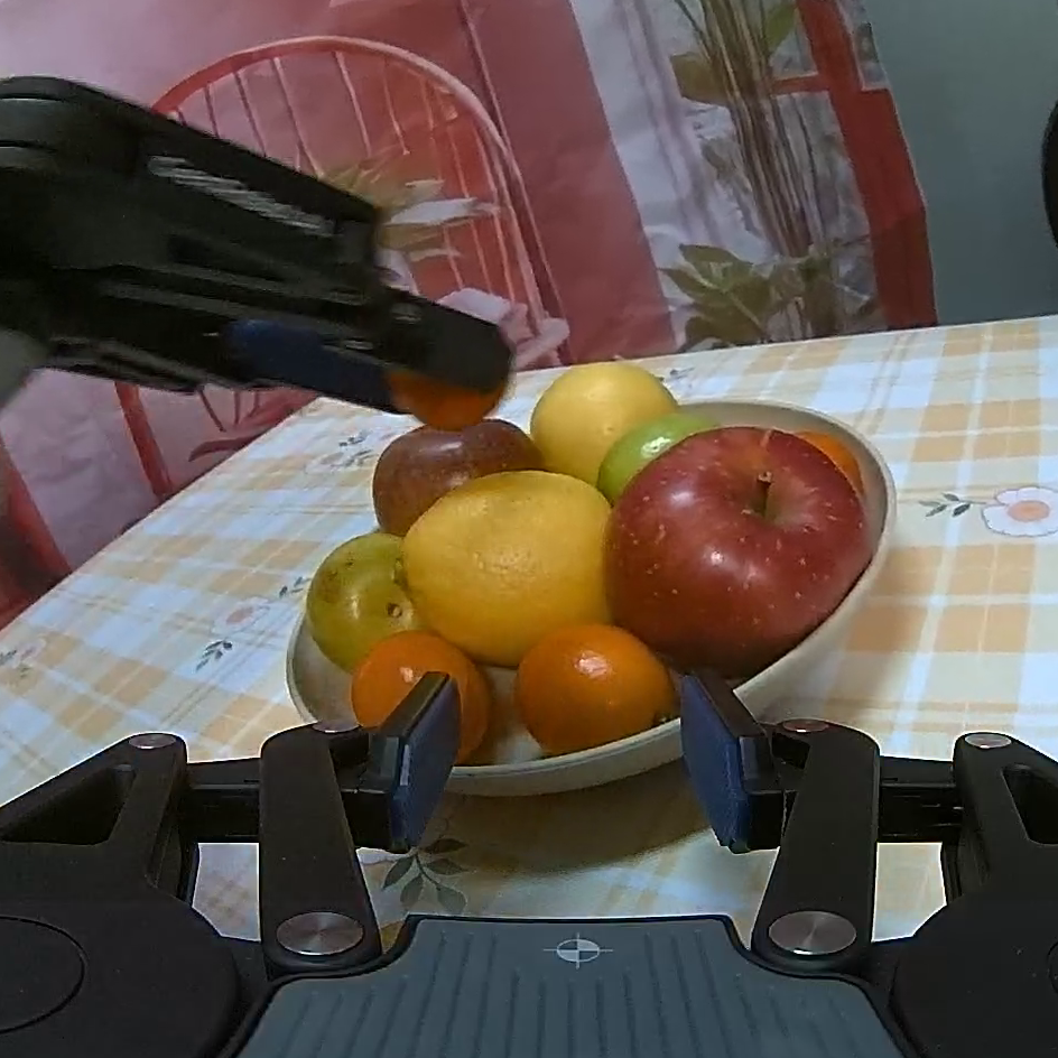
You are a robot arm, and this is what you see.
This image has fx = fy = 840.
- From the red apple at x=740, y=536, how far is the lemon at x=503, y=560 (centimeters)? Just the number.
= 6.7
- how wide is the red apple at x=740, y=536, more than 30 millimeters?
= yep
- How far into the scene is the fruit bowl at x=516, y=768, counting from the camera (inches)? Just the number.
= 7.0
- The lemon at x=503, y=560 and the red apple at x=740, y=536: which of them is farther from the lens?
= lemon
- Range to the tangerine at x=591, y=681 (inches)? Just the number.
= 7.4
